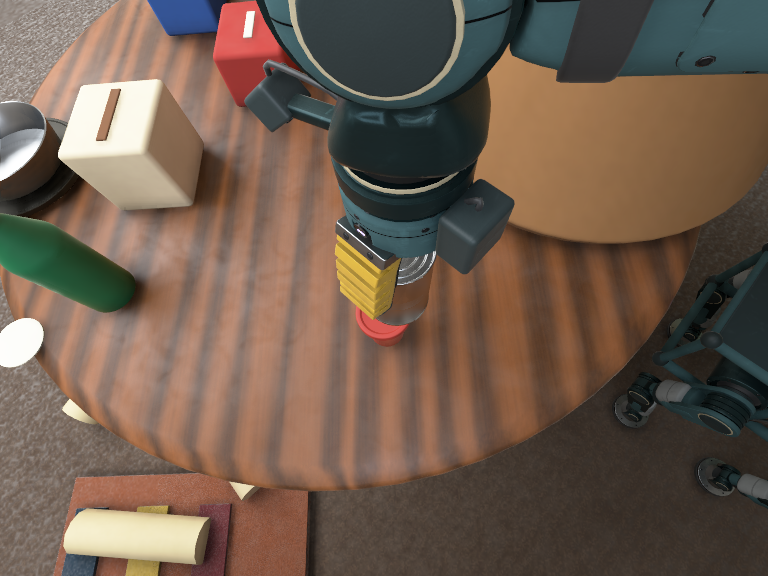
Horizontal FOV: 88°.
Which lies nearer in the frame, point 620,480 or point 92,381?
point 92,381

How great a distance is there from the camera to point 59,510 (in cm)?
118.5

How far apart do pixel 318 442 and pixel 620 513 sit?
1.041 meters

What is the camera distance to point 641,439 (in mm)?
1157

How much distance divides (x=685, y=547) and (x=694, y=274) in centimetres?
81.9

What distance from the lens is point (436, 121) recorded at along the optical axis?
0.132m

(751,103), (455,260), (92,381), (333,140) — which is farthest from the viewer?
(92,381)

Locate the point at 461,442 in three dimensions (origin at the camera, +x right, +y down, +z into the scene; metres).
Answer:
(0.092, 0.184, 0.475)

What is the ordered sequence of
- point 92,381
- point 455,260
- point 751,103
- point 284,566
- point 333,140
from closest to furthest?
1. point 333,140
2. point 455,260
3. point 751,103
4. point 92,381
5. point 284,566

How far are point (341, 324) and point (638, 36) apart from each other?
1.538 ft

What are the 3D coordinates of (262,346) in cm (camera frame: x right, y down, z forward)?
(-16.2, 7.8, 53.3)

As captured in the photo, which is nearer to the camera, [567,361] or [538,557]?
[567,361]

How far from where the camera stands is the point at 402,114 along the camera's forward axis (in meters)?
0.134

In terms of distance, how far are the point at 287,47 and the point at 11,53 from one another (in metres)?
2.841

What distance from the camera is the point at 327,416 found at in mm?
494

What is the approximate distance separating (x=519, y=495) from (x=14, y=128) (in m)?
1.394

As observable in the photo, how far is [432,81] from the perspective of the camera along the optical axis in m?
0.110

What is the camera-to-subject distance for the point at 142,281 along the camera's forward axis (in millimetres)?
582

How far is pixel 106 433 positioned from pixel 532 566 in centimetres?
131.7

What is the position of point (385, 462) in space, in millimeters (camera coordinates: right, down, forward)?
(2, 207, 472)

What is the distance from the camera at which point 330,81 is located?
119 millimetres

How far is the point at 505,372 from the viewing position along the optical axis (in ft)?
1.642
